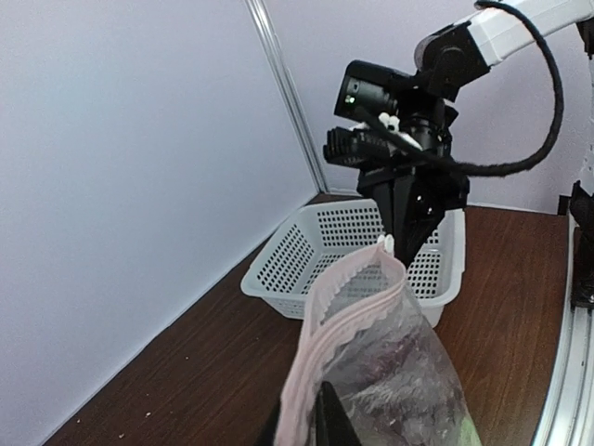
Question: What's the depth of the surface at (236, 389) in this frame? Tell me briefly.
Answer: Looks like 45.6 cm.

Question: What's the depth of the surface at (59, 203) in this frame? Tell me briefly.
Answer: Looks like 48.7 cm.

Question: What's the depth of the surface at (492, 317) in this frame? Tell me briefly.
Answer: Looks like 40.2 cm.

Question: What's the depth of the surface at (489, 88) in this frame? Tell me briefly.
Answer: Looks like 52.5 cm.

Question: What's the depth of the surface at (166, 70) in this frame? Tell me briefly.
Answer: Looks like 60.9 cm.

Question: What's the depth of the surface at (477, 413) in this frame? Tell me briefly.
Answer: Looks like 29.7 cm.

